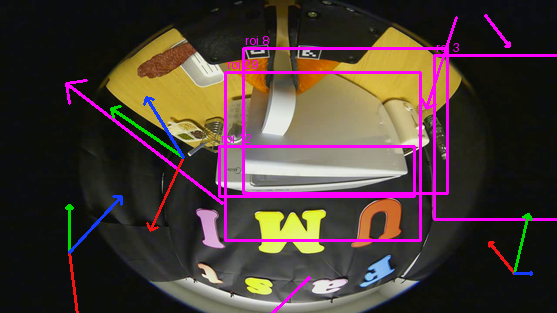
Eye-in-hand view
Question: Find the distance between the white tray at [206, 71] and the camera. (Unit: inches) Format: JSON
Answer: {"result_in": 8.0}

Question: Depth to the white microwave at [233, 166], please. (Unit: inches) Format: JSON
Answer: {"result_in": 9.4}

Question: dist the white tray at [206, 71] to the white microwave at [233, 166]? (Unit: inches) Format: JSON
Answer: {"result_in": 8.9}

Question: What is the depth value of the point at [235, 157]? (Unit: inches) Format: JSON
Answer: {"result_in": 9.6}

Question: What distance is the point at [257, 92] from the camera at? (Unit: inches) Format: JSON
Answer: {"result_in": 5.1}

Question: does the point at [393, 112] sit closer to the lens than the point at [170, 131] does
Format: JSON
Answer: {"result": true}

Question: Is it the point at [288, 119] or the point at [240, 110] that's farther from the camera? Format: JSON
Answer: {"result": "point at [240, 110]"}

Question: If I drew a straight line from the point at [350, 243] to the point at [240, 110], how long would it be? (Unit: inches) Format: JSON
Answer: {"result_in": 31.2}

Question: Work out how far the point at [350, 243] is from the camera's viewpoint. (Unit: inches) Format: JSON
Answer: {"result_in": 19.3}

